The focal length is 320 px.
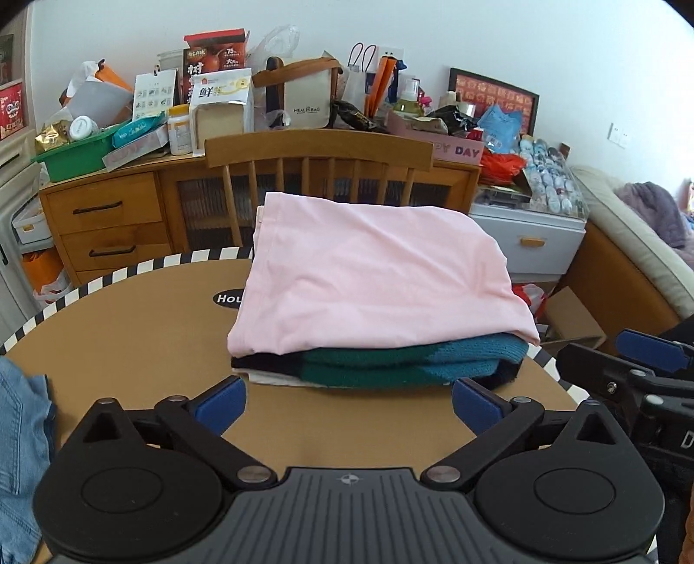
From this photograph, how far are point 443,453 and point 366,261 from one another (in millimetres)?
205

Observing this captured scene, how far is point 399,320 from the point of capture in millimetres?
285

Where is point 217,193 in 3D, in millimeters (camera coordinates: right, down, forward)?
(-356, -288, 788)

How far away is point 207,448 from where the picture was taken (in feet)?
0.223

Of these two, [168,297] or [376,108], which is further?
[376,108]

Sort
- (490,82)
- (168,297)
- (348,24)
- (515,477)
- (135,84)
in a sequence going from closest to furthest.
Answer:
(515,477)
(168,297)
(135,84)
(348,24)
(490,82)

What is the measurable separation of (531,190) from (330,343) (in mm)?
889

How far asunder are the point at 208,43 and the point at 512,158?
0.915 metres

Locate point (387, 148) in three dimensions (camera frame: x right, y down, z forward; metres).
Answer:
(0.074, -0.311, 0.609)

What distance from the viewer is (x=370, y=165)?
67.3cm

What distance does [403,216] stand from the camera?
0.370m

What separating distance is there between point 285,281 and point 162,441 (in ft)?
0.778

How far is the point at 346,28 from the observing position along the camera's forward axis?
29.25 inches

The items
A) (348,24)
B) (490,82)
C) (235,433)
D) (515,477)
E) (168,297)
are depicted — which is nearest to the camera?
(515,477)

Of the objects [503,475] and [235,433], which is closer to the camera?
[503,475]

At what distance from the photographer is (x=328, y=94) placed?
66.2 centimetres

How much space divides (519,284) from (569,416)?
3.416 ft

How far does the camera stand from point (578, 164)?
1145mm

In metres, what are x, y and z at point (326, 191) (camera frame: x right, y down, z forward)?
(-0.055, -0.250, 0.714)

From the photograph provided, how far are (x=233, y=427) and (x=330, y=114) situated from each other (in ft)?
2.342

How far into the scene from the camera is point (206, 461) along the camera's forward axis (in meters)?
0.064

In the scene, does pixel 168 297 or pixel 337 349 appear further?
pixel 168 297

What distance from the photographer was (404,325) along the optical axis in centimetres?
28.0
